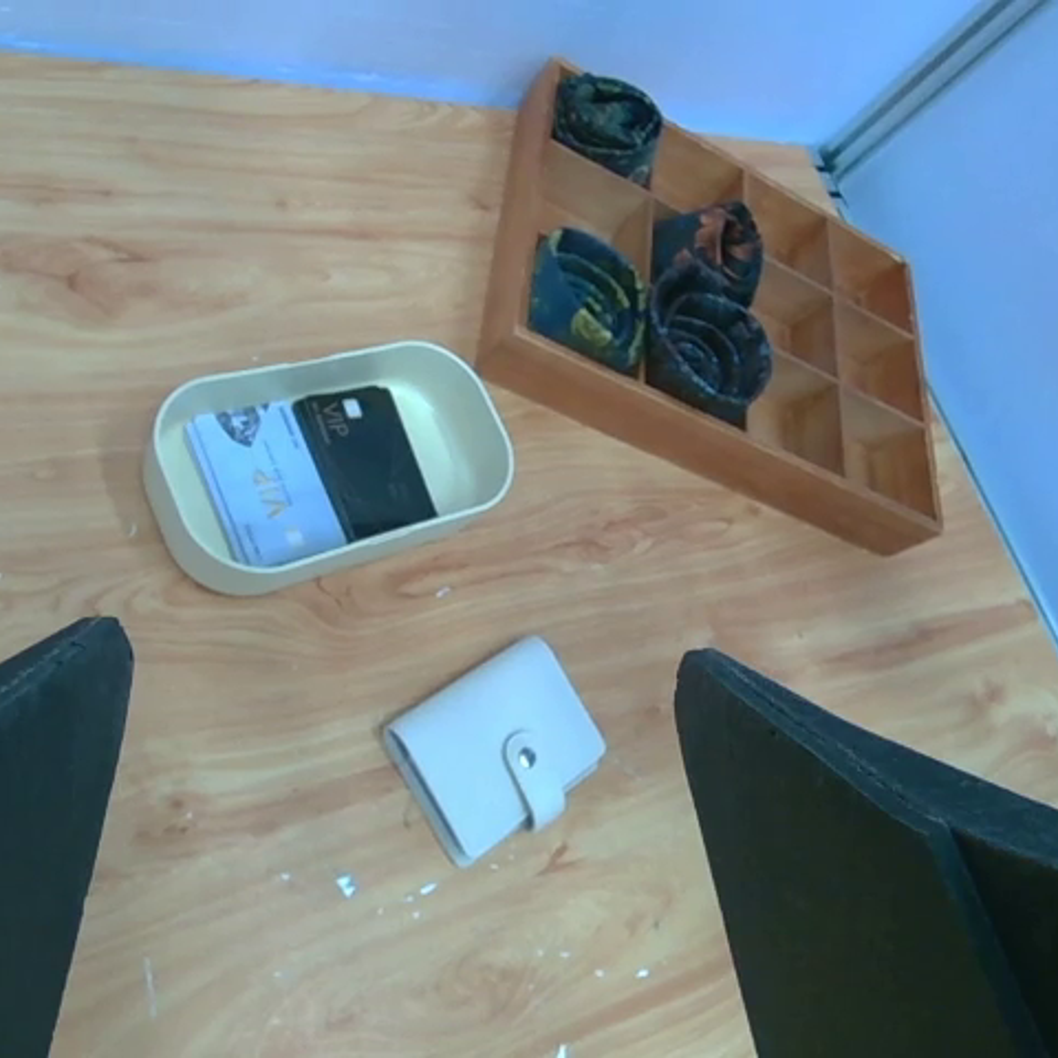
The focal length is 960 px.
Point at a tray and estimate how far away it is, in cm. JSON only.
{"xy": [829, 452], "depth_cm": 66.3}
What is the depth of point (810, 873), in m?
0.100
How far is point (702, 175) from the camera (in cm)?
71.3
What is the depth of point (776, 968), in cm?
10.8
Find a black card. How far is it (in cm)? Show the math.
Position in the image: (355, 439)
Edge pixels: (339, 394), (390, 530)
Span in pixels = sqrt((390 - 339)**2 + (530 - 394)**2) = 145 px
Physical span ~ 8.1 cm
Distance from the camera = focal length * physical span / span in pixels = 960 * 8.1 / 145 = 53.6 cm
